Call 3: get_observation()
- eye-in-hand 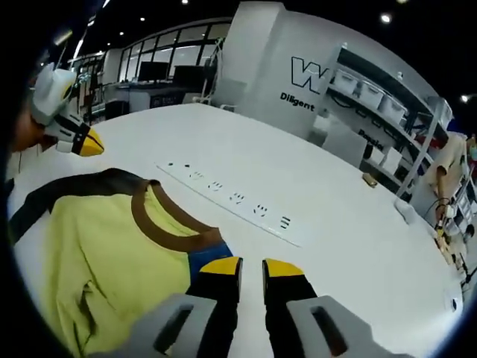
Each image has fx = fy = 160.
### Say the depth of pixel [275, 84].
1.95 m

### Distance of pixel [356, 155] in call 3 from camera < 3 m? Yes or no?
Yes

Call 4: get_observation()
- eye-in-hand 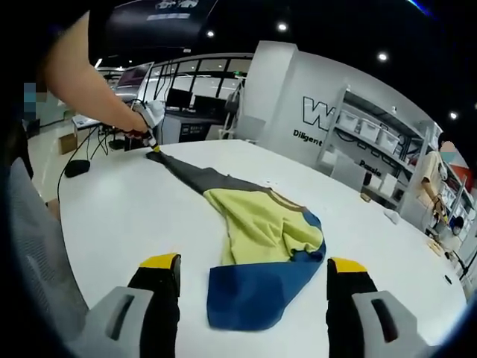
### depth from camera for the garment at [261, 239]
0.25 m

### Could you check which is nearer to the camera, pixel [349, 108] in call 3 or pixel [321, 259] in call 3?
Pixel [321, 259] in call 3

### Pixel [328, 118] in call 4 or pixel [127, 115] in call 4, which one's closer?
Pixel [127, 115] in call 4

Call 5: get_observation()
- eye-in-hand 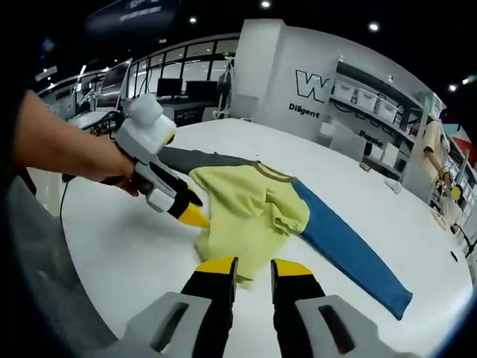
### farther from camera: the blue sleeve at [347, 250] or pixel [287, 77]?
Pixel [287, 77]

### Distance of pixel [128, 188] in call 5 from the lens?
0.20 m

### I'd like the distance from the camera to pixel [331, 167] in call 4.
1.81 m

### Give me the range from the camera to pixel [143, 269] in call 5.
0.16 m

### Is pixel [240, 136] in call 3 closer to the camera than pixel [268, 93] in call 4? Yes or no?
Yes

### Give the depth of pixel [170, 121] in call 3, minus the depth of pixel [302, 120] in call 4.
-1.92 m

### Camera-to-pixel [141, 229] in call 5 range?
0.21 m

